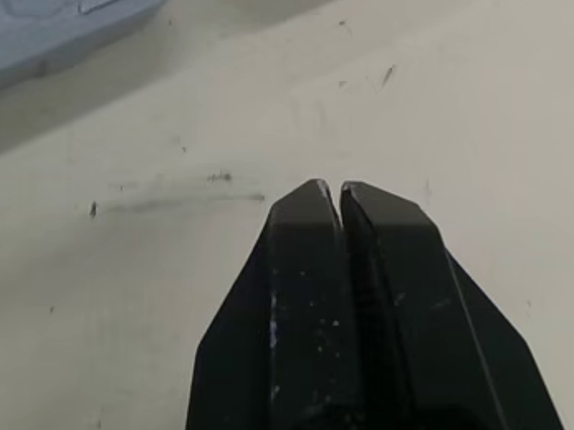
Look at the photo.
How far into the scene is point x=126, y=255, counting from the camera? Tell me briefly.
Answer:
15.7 cm from the camera.
What's the length of the vector from point x=146, y=300 to point x=323, y=149? Tell me briefly.
Answer:
6.1 cm or so.
distance camera point x=516, y=384
Tell me briefly.
Answer:
Approximately 6.4 cm.
Where along the depth axis is point x=90, y=76, counting from the camera? Answer in a sentence.
Answer:
Its depth is about 16.1 cm.
Can you tell how far point x=12, y=123 is from the camera? Tell me briefly.
Answer:
Approximately 15.3 cm.
please estimate depth for point x=323, y=149
Tell me briefly.
Answer:
Estimated at 17.8 cm.
Tell me the depth offset from point x=146, y=300 to point x=485, y=60. Answer in a sentence.
Answer:
It's 4.3 cm deeper.
